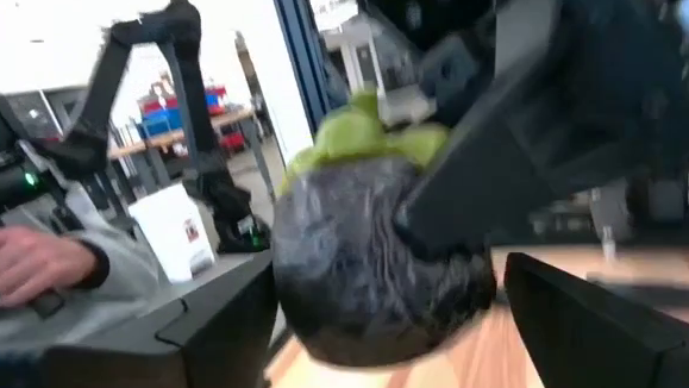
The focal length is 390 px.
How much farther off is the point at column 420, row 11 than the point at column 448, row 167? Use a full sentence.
Along the optical axis, the point at column 420, row 11 is offset behind the point at column 448, row 167 by 64 mm.
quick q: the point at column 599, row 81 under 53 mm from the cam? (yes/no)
No
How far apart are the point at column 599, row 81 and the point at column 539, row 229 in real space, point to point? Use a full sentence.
The estimated distance from the point at column 539, row 229 to the point at column 599, row 81 is 405 mm.
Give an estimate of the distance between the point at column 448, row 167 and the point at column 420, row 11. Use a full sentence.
distance from the point at column 448, row 167 to the point at column 420, row 11 is roughly 91 mm
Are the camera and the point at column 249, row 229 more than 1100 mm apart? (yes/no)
No
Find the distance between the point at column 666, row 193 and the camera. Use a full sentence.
The estimated depth of the point at column 666, row 193 from the camera is 384 mm.
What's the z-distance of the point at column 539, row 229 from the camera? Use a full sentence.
From the lens, the point at column 539, row 229 is about 450 mm away.
